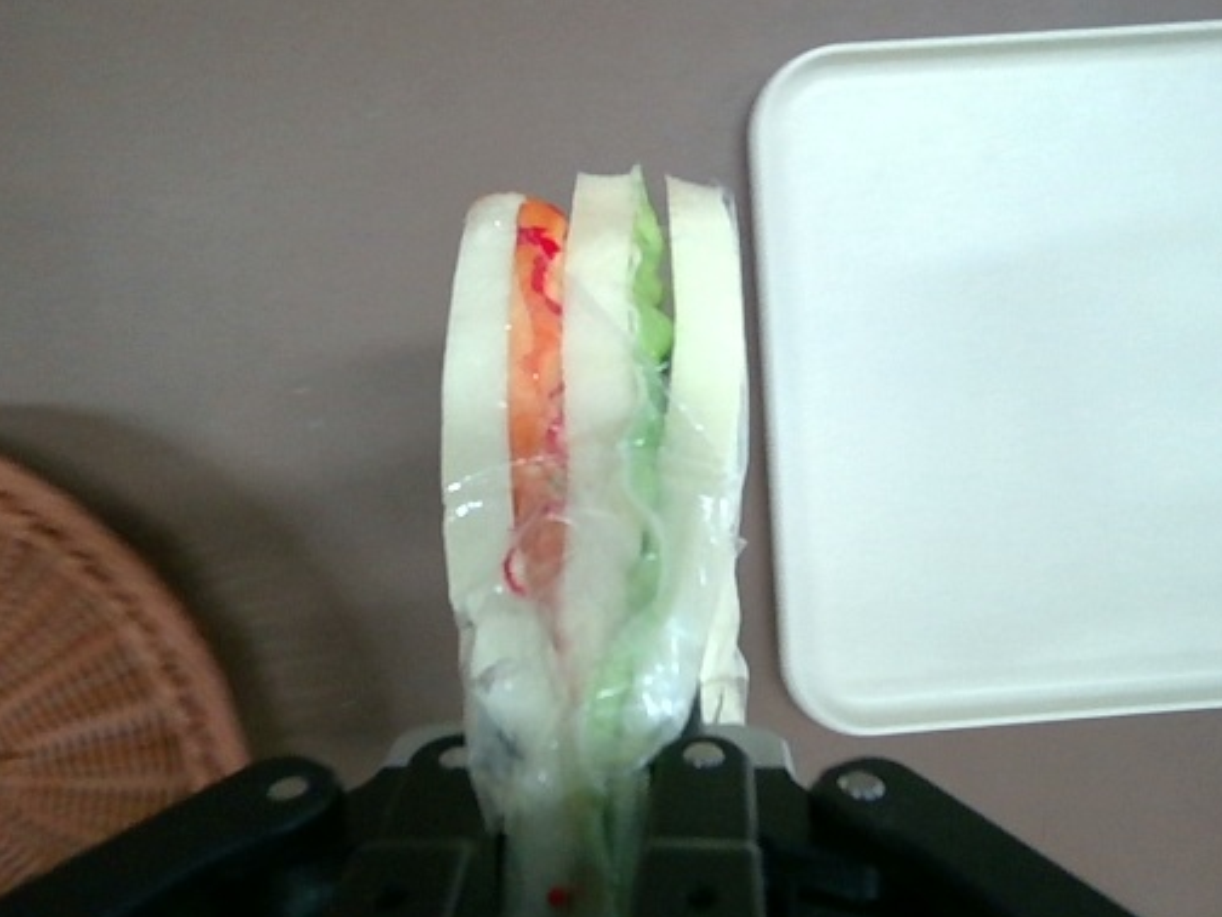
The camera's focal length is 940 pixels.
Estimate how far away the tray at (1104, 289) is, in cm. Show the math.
Actual span ≈ 26.9 cm
Opposite edges: (1094, 31), (1137, 711)
Span in the image = √((1137 − 1094)² + (711 − 31)²) = 681 px
Depth = focal length × actual span ÷ span in the image = 940 × 26.9 ÷ 681 = 37.1 cm
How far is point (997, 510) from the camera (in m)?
0.37
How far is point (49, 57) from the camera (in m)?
0.35
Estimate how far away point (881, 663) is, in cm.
37.4
